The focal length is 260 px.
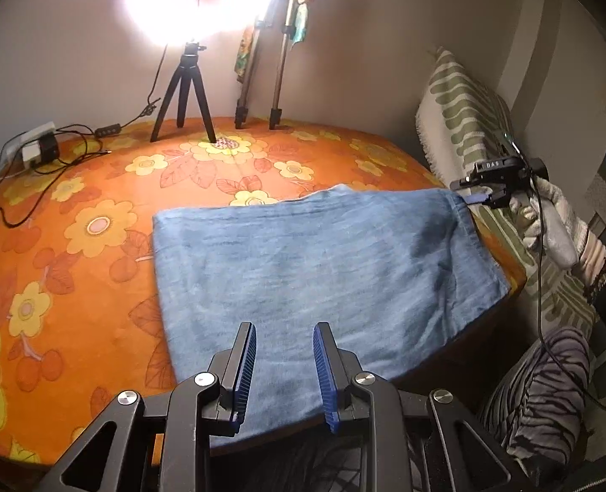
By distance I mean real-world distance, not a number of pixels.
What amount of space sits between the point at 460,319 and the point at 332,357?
0.245 metres

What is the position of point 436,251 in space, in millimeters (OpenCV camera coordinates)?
(181, 5, 319)

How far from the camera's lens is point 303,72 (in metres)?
0.558

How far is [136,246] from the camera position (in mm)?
239

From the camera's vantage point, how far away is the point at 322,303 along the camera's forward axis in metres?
0.235

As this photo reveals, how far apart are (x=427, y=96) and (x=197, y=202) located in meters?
0.771

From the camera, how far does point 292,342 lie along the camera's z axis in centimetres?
19.9

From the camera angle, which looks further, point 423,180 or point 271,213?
point 423,180

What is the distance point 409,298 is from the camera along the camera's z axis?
0.839 feet

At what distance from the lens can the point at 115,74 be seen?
351mm

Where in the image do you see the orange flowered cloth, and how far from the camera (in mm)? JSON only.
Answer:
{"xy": [78, 219], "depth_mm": 240}

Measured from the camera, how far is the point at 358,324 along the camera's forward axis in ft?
0.752

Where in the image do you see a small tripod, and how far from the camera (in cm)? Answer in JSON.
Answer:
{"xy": [184, 92], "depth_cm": 39.3}

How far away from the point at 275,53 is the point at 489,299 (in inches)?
25.65

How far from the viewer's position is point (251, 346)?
0.102m

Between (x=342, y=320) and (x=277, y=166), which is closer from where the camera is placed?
(x=342, y=320)

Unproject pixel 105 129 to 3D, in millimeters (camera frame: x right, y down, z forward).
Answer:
(-412, -258, 391)

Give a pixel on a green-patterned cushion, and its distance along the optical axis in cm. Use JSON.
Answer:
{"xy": [472, 109], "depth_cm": 58.6}

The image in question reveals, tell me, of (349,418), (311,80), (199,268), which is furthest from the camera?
(311,80)

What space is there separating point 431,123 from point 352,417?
84.3 cm

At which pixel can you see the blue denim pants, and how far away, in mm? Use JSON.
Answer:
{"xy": [311, 270], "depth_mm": 261}
